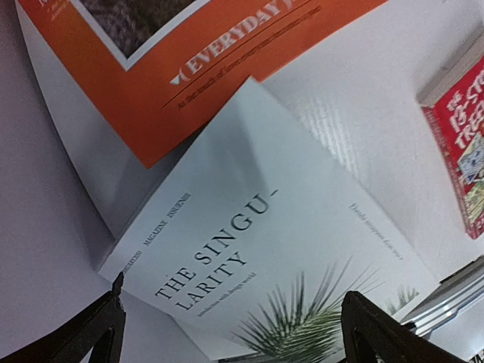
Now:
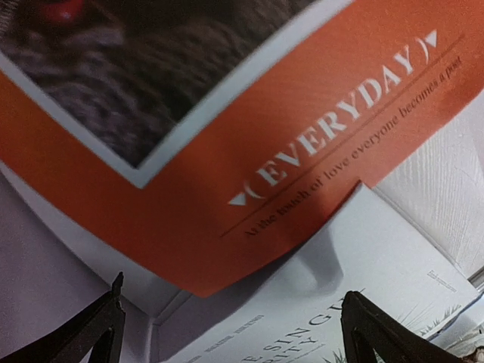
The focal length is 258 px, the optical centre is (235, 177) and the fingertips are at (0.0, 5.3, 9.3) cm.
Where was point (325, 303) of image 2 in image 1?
[241, 197]
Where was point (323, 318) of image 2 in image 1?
[243, 220]
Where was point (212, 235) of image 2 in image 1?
[159, 105]
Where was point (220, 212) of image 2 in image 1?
[164, 88]
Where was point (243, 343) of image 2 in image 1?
[176, 239]
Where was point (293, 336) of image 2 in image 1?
[220, 242]
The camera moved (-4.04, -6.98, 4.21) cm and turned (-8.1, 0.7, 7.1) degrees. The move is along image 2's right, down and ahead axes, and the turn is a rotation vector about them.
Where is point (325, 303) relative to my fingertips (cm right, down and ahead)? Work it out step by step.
Match in image 1: (241, 197)
Lens distortion: too large to triangulate
Depth ≈ 10.6 cm
Right of the camera ≈ 4.2 cm
Down from the camera ≈ 5.9 cm
Offset = (right, down, depth) - fingertips = (4.2, 5.9, 10.6) - (0.0, 5.3, 9.3) = (4.2, 0.6, 1.3) cm
Would closing now pinch that exact spot? maybe
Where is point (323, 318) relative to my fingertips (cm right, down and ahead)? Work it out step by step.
Match in image 1: (243, 220)
Lens distortion: too large to triangulate
Depth ≈ 11.4 cm
Right of the camera ≈ 4.5 cm
Down from the camera ≈ 7.3 cm
Offset = (right, down, depth) - fingertips = (4.5, 7.3, 11.4) - (0.0, 5.3, 9.3) = (4.5, 2.0, 2.1) cm
Would closing now pinch that exact spot? no
